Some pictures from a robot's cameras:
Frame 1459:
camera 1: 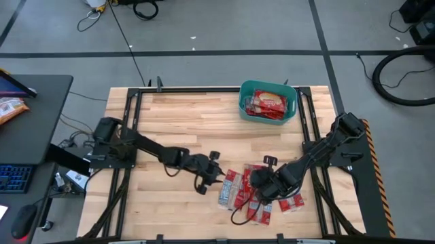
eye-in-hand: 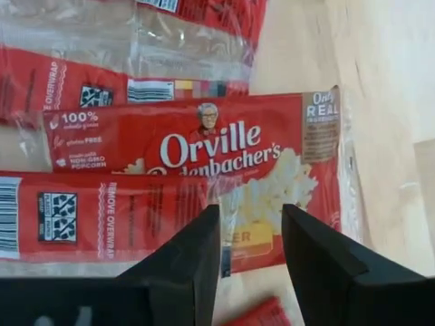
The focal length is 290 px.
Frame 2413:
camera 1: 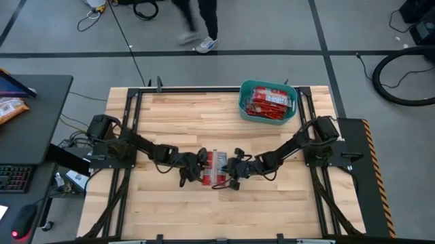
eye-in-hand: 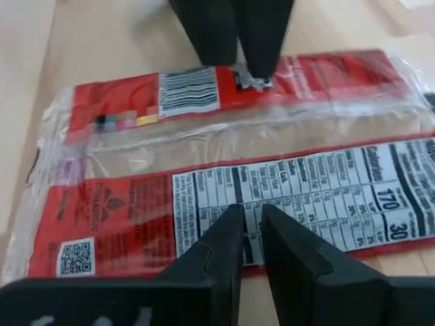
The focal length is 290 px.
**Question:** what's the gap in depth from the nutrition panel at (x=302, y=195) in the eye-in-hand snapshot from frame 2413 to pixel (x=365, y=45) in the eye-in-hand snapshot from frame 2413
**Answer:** 4.7 centimetres behind.

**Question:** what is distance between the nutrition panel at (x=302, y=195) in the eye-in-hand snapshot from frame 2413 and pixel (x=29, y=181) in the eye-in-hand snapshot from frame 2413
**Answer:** I get 11.4 centimetres.

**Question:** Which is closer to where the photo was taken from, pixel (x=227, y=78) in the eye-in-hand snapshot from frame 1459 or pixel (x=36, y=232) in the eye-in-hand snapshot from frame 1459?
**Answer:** Looks like pixel (x=36, y=232) in the eye-in-hand snapshot from frame 1459.

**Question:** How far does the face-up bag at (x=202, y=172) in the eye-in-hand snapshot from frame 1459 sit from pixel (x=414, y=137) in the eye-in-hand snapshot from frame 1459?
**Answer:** About 15.5 centimetres, straight-line.

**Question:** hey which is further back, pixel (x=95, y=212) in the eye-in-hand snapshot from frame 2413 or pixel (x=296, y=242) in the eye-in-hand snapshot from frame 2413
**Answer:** I'd go with pixel (x=95, y=212) in the eye-in-hand snapshot from frame 2413.

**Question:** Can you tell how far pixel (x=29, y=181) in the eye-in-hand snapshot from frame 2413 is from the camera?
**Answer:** I'd estimate 12.7 centimetres.

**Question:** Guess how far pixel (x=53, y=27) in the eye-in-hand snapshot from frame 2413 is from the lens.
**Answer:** Maybe 18.9 centimetres.

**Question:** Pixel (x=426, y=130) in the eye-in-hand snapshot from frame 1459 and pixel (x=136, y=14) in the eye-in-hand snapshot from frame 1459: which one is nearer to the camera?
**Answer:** pixel (x=136, y=14) in the eye-in-hand snapshot from frame 1459

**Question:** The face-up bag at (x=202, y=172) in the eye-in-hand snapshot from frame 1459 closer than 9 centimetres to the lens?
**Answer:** No

